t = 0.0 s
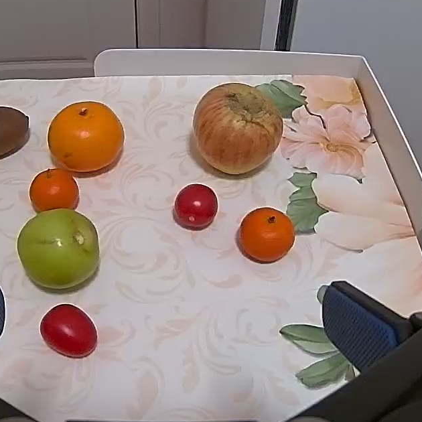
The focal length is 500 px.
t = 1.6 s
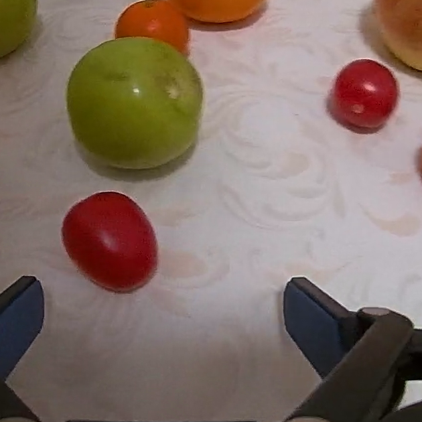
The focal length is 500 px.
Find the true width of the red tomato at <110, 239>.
Roughly 3.0 cm.
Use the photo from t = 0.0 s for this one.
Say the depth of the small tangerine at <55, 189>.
Roughly 36.6 cm.
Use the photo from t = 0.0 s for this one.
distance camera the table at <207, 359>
Roughly 29.6 cm.
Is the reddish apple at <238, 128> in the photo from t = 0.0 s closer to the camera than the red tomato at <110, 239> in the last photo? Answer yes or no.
No.
